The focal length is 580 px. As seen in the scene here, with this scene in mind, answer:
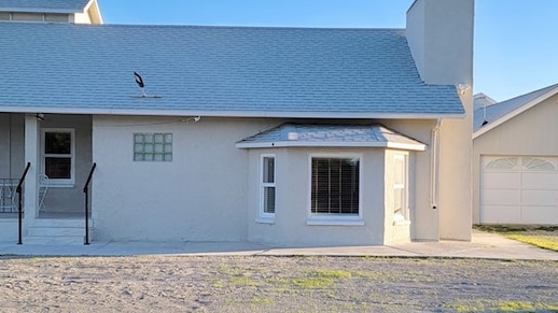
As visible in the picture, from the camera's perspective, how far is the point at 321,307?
293 inches

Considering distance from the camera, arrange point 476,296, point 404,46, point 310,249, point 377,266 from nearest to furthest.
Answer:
point 476,296
point 377,266
point 310,249
point 404,46

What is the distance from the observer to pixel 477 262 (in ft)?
37.8

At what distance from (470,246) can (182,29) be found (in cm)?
1070

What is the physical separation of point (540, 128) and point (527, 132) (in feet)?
1.43

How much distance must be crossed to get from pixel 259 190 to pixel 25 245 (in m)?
5.42

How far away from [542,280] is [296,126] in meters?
6.74

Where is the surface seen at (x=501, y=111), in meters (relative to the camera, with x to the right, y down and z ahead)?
(7.97, -1.61, 20.98)

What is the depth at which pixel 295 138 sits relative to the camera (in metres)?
13.2

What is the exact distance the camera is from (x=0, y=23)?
17.9 metres

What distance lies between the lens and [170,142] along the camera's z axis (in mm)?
14357

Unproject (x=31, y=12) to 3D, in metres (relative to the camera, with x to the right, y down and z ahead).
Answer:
(-8.01, -4.66, 19.06)

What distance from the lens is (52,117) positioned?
16062mm

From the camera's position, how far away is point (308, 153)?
43.7ft

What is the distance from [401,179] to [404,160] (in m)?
0.46

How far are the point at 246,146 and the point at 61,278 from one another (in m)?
5.87

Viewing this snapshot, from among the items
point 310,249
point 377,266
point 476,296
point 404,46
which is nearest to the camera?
point 476,296

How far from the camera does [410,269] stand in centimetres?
1052

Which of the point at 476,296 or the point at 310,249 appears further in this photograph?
the point at 310,249

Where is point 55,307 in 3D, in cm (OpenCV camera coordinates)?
(-281, 190, 728)

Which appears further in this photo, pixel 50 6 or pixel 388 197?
pixel 50 6

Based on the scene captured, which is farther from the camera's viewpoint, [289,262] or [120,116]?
[120,116]

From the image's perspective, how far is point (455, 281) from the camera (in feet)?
30.9
